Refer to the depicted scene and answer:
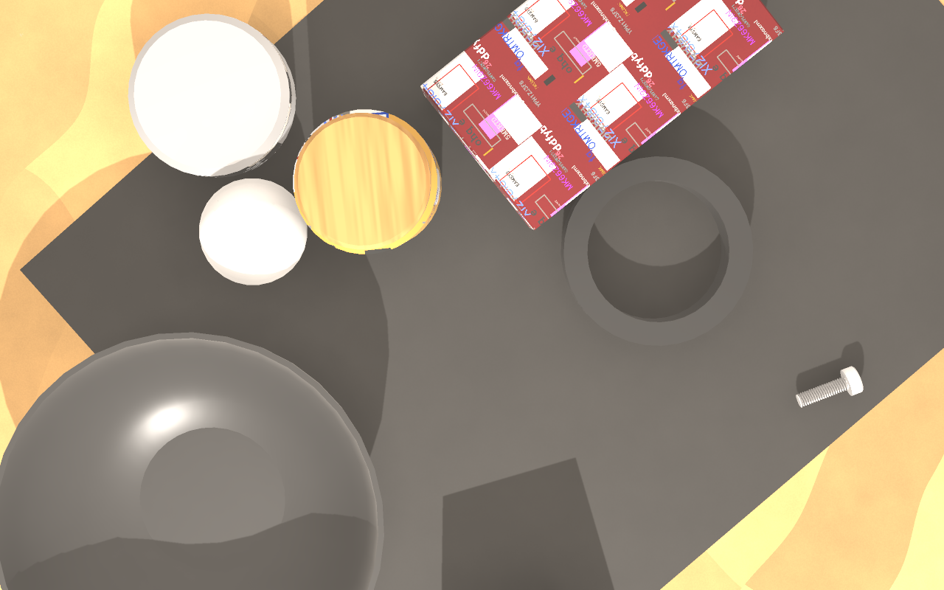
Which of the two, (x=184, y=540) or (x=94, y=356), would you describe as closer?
(x=94, y=356)

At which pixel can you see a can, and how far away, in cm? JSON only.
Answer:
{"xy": [212, 96], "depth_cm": 73.2}

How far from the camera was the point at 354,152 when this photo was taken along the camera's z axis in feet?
2.119

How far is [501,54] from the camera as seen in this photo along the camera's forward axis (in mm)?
705

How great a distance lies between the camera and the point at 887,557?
2.575 feet

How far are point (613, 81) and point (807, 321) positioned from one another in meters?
0.182

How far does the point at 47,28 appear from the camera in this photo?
0.765 metres

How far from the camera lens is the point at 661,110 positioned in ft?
2.319

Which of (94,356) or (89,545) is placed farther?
(89,545)

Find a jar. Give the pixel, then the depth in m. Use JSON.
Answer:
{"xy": [366, 181], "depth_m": 0.647}

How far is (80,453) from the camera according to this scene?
0.757 meters

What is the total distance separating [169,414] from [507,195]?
0.226 meters

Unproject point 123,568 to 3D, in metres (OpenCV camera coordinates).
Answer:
(-0.192, 0.151, 0.772)

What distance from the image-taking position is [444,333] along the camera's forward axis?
0.776m

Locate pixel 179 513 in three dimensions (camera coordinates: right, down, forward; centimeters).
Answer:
(-16.2, 12.1, 77.8)

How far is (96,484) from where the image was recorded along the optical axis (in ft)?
2.518

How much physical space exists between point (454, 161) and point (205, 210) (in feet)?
0.454

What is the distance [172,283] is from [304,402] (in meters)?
0.103
